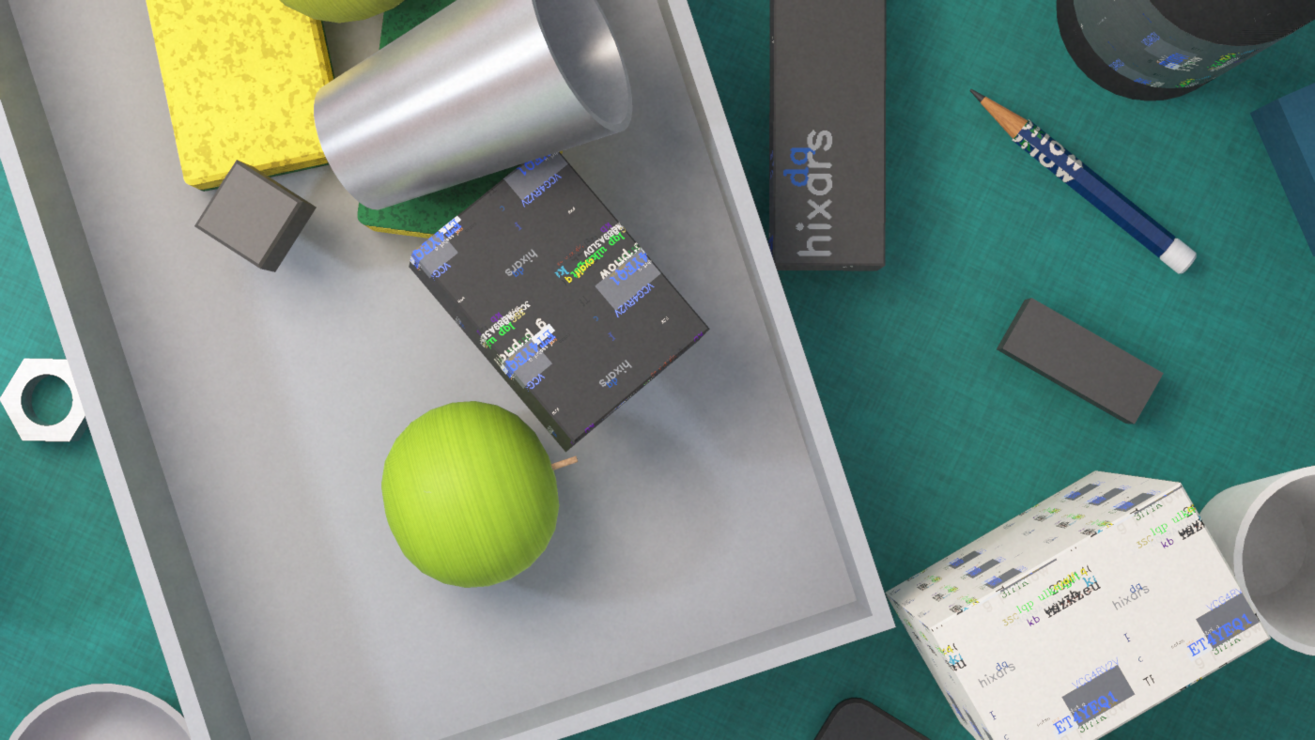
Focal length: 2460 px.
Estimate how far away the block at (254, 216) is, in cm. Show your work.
Real size ≈ 3.5 cm
Edges: (216, 192), (294, 241)
Apparent size = sqrt((294 - 216)^2 + (241 - 192)^2) = 92 px
Depth = focal length * real size / apparent size = 2460 * 3.5 / 92 = 93.6 cm
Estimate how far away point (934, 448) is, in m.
0.986
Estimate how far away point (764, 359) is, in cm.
98.3
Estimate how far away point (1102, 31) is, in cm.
91.9
